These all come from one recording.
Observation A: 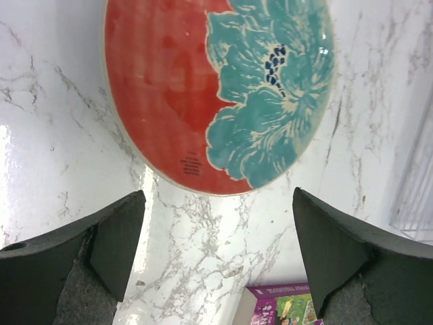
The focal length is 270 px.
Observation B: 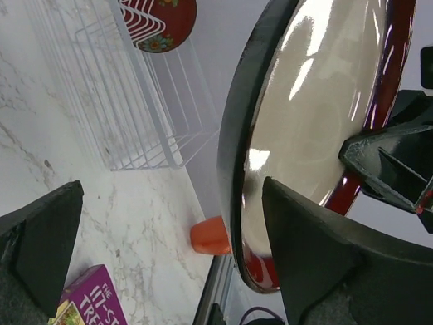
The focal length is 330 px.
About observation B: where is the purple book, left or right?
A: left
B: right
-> A
